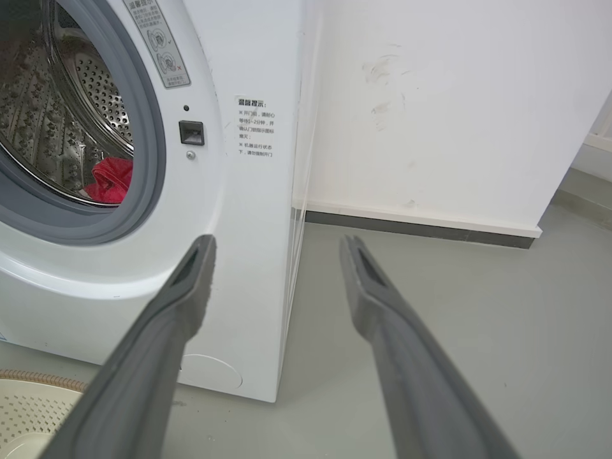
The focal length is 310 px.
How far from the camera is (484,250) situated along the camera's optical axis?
976 mm

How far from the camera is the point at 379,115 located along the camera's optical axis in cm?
81.7

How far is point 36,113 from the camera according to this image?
1.787 ft

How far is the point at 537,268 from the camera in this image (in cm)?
92.8

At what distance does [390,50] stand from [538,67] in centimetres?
32.4

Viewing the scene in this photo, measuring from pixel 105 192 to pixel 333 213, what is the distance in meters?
0.657

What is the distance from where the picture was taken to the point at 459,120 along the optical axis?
2.641 ft

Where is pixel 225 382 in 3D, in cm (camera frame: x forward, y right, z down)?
(51.4, -13.5, 25.7)

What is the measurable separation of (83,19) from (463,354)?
80.4 centimetres

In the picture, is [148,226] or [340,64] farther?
[340,64]

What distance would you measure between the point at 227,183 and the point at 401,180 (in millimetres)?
718

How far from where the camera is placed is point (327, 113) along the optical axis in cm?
82.6

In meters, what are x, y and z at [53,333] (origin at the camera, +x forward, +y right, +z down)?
(0.496, -0.440, 0.183)

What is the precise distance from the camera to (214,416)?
528mm

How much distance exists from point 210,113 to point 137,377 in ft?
0.832

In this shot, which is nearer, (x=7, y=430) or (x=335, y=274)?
(x=7, y=430)

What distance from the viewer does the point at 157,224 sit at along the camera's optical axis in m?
0.353

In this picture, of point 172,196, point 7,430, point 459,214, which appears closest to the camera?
point 172,196

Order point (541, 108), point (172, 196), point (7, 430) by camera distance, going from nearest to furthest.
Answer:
point (172, 196) → point (7, 430) → point (541, 108)

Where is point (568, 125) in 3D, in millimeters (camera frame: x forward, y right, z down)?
(784, 622, -248)

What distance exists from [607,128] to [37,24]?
5.724 feet

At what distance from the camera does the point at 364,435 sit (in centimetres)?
53.4

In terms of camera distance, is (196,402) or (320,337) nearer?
(196,402)
